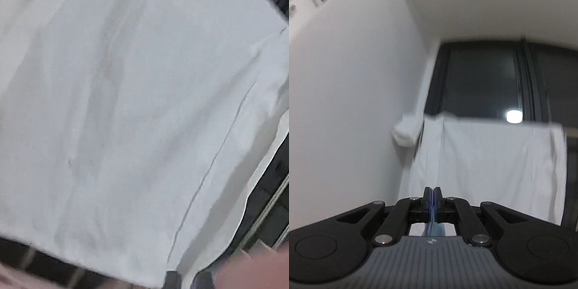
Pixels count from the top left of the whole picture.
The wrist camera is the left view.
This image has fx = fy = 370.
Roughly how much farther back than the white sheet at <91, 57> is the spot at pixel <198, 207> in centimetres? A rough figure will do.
13 cm
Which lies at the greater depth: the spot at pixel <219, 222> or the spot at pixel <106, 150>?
the spot at pixel <219, 222>
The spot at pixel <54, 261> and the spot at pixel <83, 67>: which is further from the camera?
the spot at pixel <54, 261>
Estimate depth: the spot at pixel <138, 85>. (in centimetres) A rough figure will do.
70 cm
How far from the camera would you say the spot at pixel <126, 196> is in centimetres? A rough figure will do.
73 cm
